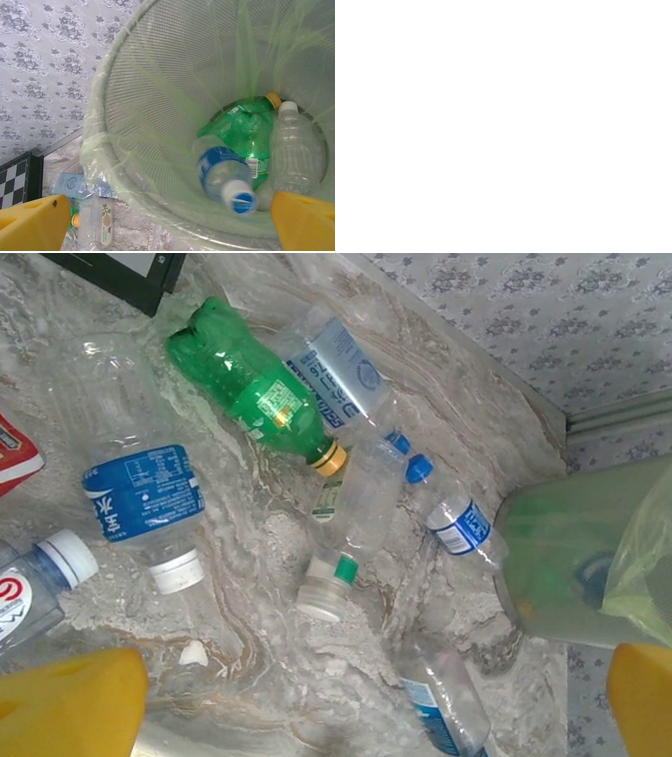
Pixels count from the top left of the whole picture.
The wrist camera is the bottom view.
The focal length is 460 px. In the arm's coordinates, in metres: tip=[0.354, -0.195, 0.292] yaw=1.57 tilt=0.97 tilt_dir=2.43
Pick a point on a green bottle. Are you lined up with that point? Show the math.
Green bottle: pixel (251, 387)
Going straight down, the gripper lands at: (77, 626)
Error right in the picture ≈ 0.078 m
Error up in the picture ≈ 0.169 m
Picture right, in the arm's axes = (cos(yaw), sin(yaw)) = (cos(1.57), sin(1.57)) = (0.001, 1.000)
Picture up, in the arm's axes = (-sin(yaw), cos(yaw)) = (-1.000, 0.001)
Move = error right × picture right + error up × picture up = 0.078 × (0.001, 1.000) + 0.169 × (-1.000, 0.001) = (-0.169, 0.078) m
Target = tip + move = (0.354, -0.195) + (-0.169, 0.078) = (0.185, -0.117) m
Length of the move = √((-0.169)² + 0.078²) = 0.186 m
Lined up (within 0.02 m)? 0.186 ≥ 0.02, so no
